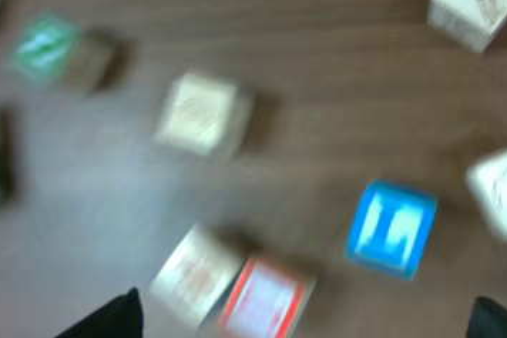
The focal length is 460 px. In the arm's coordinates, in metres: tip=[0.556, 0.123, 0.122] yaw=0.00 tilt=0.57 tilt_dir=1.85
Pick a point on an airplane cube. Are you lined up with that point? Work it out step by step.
Airplane cube: pixel (396, 213)
Where the gripper would land: (347, 258)
Offset right in the picture ≈ 0.020 m
Offset up in the picture ≈ 0.020 m
Picture right, in the arm's axes = (cos(yaw), sin(yaw)) = (cos(0.00), sin(0.00)) = (1.000, 0.000)
Picture up, in the arm's axes = (-sin(yaw), cos(yaw)) = (0.000, 1.000)
Move = offset right × picture right + offset up × picture up = 0.020 × (1.000, 0.000) + 0.020 × (0.000, 1.000) = (0.020, 0.020) m
Goal = tip + move = (0.556, 0.123) + (0.020, 0.020) = (0.576, 0.143) m
Length of the move = √(0.020² + 0.020²) = 0.028 m
Lined up (within 0.02 m)? 0.028 ≥ 0.02, so no
